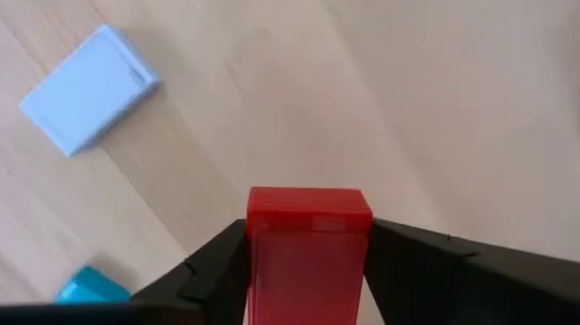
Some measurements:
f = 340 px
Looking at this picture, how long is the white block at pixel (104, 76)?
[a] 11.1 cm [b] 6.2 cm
b
